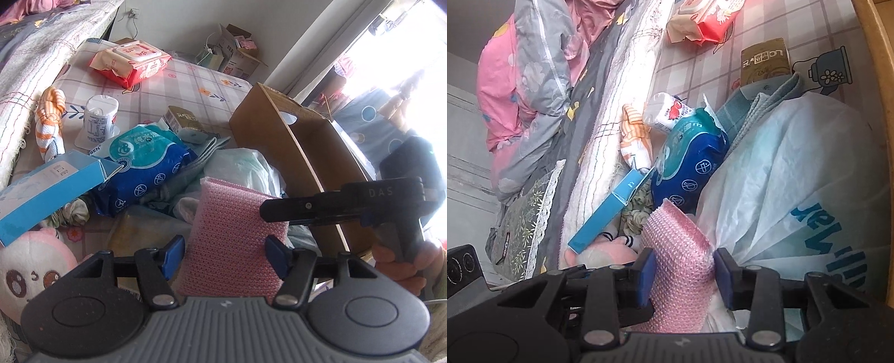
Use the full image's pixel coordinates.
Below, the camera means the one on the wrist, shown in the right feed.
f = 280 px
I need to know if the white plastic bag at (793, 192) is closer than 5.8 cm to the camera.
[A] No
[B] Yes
A
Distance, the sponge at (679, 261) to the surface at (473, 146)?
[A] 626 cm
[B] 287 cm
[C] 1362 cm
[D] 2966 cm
B
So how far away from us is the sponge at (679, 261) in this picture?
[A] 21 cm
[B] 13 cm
B
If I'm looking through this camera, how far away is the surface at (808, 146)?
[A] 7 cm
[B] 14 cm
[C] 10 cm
B
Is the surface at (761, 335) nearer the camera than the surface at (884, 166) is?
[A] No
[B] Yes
B
